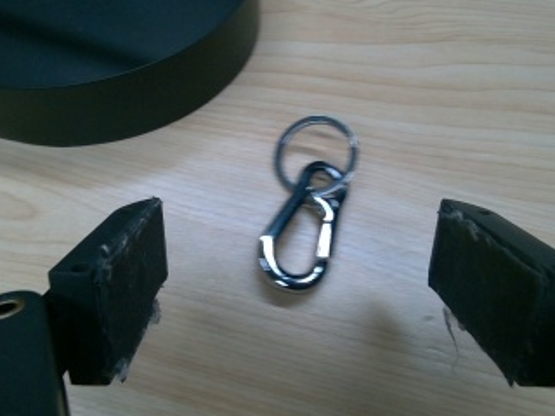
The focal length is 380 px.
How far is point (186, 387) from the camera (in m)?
0.104
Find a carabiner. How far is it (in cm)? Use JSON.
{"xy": [290, 281], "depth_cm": 11.7}
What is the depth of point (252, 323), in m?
0.113
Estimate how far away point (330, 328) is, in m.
0.113
